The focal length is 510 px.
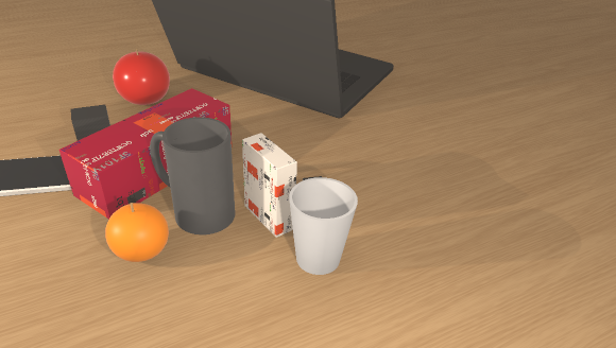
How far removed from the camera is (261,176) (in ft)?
1.78

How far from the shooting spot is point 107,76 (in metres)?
0.86

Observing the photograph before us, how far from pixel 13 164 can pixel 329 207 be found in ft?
1.34

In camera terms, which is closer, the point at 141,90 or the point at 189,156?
the point at 189,156

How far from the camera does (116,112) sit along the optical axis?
76.9cm

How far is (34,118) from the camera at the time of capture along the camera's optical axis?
2.445ft

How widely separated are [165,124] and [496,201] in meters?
0.42

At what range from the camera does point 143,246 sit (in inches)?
19.55

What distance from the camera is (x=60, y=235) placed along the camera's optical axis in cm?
55.3

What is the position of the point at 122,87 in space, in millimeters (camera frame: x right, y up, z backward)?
(-270, 125, -749)

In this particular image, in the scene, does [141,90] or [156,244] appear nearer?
[156,244]

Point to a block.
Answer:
(89, 120)

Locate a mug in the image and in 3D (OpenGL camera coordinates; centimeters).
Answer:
(198, 173), at (-11.1, 0.0, -51.4)

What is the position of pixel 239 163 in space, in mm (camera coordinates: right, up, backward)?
(-91, 13, -678)

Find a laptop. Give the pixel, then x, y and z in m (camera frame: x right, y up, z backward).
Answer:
(258, 36), at (-0.071, 0.196, -0.739)

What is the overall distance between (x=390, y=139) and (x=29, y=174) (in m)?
0.48

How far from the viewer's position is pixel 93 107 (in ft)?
2.30

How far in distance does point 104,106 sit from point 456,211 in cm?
49.0

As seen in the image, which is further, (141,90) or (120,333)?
(141,90)

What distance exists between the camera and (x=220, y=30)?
77.2 cm

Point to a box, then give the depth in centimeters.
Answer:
(125, 153), 56.8 centimeters
